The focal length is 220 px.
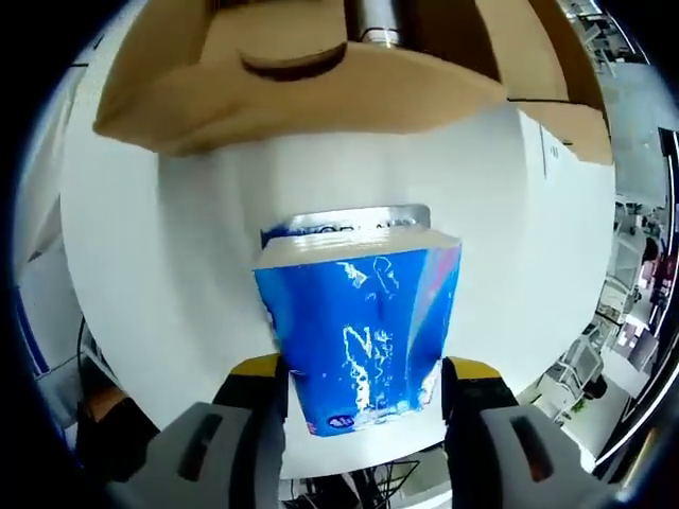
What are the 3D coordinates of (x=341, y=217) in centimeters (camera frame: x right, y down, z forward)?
(-1.0, -2.7, 14.4)

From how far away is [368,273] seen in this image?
0.088 metres

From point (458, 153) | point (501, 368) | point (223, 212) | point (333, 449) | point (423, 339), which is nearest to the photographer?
point (423, 339)

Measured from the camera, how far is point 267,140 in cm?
11.9

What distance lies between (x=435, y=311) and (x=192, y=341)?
0.185 metres

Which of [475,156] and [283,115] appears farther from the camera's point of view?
[475,156]

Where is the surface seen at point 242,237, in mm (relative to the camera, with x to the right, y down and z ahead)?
(-75, -14, 132)

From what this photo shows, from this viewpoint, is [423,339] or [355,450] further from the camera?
[355,450]

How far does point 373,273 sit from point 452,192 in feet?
0.373

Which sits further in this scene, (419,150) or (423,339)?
(419,150)

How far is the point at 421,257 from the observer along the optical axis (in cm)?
9.3

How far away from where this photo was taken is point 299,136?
0.123m

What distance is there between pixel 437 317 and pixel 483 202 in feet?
0.407

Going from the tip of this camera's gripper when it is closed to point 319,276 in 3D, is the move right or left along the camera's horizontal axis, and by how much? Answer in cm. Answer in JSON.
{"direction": "left", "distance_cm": 2.5}

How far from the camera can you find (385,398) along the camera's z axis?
0.350 feet

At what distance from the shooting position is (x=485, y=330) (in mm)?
216

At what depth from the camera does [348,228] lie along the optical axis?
14.6 centimetres

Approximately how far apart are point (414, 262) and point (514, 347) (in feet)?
0.964

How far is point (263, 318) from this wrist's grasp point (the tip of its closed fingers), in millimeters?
83

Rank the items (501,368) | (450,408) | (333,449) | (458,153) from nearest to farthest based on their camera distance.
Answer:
(450,408)
(458,153)
(333,449)
(501,368)

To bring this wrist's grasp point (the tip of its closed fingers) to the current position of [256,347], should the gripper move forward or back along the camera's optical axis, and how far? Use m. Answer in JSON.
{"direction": "forward", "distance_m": 0.027}

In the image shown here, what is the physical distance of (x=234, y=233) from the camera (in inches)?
5.11

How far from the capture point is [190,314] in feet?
0.441

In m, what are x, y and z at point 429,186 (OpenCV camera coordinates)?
(0.053, -0.054, 0.153)

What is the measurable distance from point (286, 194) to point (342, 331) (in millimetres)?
90

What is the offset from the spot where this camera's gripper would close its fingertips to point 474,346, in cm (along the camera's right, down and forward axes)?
(12.5, 4.6, 9.2)

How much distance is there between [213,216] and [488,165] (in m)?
0.220
